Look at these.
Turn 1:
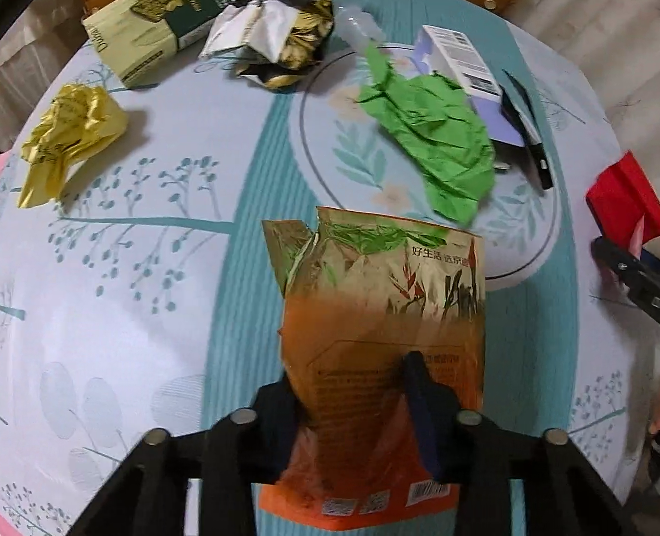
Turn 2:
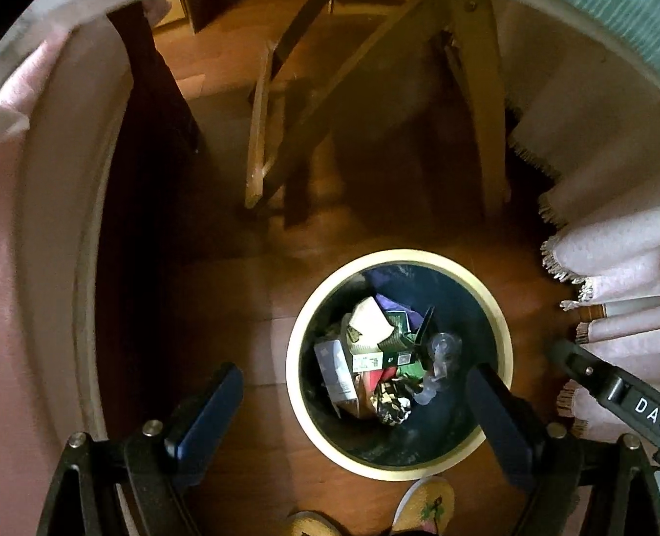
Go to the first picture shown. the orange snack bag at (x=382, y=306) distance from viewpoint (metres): 0.115
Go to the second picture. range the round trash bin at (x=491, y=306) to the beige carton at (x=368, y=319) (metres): 0.164
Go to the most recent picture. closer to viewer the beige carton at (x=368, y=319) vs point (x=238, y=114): beige carton at (x=368, y=319)
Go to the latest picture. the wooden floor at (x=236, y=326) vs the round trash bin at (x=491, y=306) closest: round trash bin
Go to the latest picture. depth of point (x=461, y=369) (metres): 0.361
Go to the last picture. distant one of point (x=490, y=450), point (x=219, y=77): point (x=219, y=77)
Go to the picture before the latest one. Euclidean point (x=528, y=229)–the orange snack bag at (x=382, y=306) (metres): 0.128
